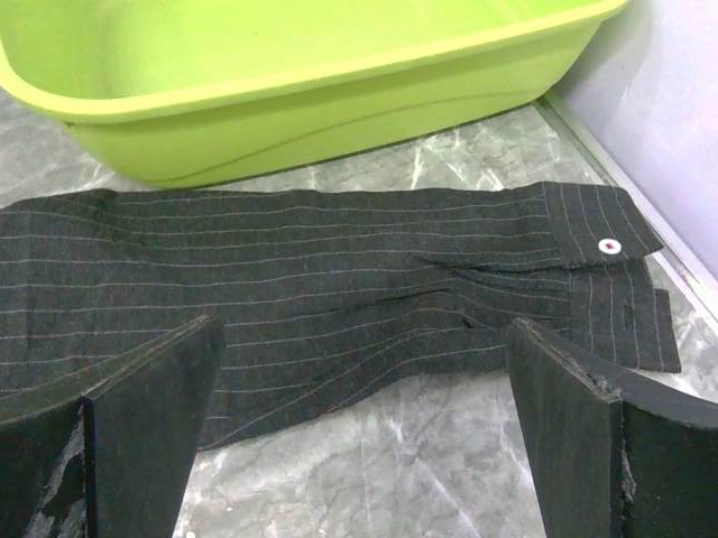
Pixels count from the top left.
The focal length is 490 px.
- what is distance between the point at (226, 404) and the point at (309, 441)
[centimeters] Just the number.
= 4.0
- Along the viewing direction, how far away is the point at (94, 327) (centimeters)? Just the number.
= 23.1
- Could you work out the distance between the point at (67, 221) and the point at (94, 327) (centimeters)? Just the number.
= 5.6
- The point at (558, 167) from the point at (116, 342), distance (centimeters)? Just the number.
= 26.5
